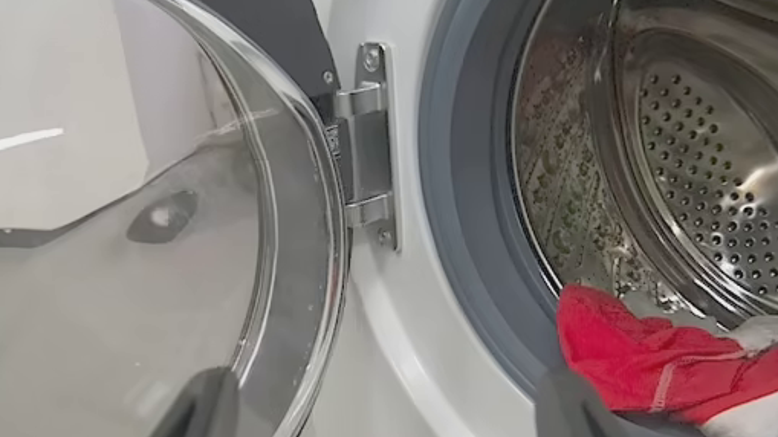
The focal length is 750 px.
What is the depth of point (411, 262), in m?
0.54
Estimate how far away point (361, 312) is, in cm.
57.1
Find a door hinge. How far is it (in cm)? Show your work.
Location: (359, 135)
Edge pixels: (356, 57), (364, 231)
Size in pixels = √((364 - 356)² + (231 - 57)²) = 174 px
Physical size ≈ 11.7 cm
Depth = focal length · physical size / size in pixels = 750 · 11.7 / 174 = 50.4 cm
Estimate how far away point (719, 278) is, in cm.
76.1
